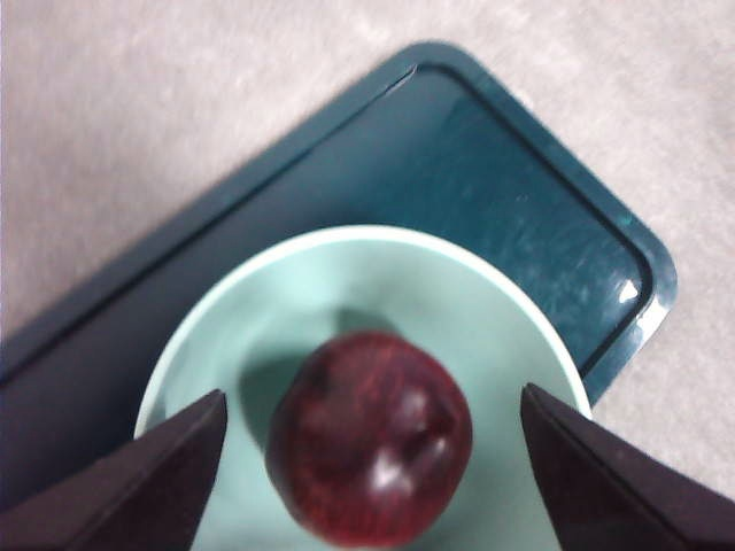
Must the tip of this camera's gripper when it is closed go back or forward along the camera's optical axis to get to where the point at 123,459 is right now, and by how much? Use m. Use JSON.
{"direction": "back", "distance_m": 0.034}

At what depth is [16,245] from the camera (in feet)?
0.627

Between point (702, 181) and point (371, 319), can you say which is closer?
point (371, 319)

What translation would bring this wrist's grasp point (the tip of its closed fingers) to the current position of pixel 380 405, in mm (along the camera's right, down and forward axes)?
(0, 5, 14)

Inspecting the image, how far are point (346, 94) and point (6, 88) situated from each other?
0.136 m

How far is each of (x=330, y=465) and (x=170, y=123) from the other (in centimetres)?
15.6

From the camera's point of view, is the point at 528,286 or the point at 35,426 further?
the point at 528,286

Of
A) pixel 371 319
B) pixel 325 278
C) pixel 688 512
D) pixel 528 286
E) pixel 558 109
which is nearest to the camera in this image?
pixel 688 512

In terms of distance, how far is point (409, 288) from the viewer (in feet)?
0.579

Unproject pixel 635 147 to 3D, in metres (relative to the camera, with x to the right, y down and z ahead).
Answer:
(0.125, -0.062, 0.253)

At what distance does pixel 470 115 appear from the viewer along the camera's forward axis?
24.0 centimetres

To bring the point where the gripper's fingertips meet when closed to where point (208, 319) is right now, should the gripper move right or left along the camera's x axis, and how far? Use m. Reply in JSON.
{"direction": "left", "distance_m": 0.046}

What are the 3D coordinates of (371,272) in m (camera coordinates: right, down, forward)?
(-0.002, -0.001, 0.172)

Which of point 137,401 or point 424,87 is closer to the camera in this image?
point 137,401

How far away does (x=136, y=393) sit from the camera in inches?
7.16

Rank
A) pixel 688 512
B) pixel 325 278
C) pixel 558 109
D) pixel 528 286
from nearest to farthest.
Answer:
1. pixel 688 512
2. pixel 325 278
3. pixel 528 286
4. pixel 558 109

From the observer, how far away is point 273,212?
0.210 m

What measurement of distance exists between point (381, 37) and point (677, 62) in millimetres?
157

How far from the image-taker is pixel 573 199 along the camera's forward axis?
0.236 m

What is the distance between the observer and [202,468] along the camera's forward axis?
108 mm

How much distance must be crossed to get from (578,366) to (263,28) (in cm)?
20.1

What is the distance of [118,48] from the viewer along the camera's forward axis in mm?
221

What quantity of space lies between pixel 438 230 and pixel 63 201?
0.480 ft

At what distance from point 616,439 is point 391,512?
6.3 cm

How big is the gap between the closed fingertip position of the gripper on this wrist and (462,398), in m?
0.043

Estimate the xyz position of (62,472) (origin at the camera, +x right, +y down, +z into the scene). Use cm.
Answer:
(-10.2, 6.4, 17.1)

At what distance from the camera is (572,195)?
23.6cm
